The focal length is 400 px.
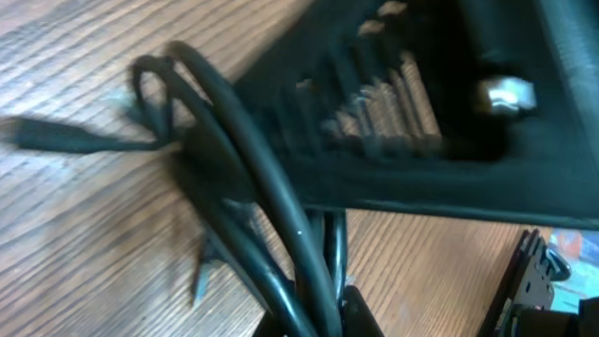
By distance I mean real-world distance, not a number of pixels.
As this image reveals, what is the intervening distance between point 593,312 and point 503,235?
0.162 m

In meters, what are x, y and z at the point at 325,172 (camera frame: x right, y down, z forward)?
(0.005, 0.001, 0.081)

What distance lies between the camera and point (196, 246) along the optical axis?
0.281 metres

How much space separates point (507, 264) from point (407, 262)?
0.617ft

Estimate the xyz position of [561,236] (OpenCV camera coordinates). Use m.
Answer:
(0.693, 0.180, 0.993)

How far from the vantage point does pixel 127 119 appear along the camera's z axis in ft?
0.887

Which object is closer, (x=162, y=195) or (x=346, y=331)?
(x=346, y=331)

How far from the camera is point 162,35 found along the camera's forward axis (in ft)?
0.961

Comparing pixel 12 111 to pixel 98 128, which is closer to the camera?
pixel 12 111

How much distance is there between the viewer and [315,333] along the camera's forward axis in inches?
2.94

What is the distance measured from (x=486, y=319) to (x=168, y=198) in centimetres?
37.5

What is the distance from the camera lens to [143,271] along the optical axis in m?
0.260

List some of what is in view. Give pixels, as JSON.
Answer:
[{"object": "strands", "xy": [266, 207]}]

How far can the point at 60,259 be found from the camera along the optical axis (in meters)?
0.237

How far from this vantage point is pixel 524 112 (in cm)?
6.0

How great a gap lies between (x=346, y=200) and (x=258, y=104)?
0.026m

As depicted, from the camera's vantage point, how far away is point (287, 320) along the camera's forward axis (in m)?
0.073
